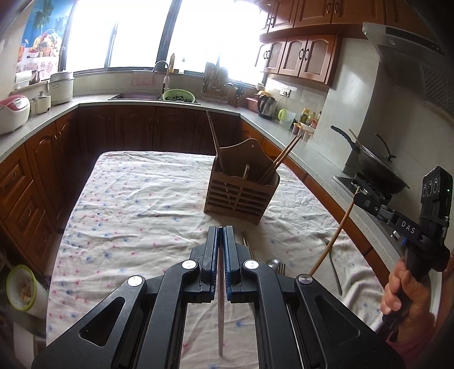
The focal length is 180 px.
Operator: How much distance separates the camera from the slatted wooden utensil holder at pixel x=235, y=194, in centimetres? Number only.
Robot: 39
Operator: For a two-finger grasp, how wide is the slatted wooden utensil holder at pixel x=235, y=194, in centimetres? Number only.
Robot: 15
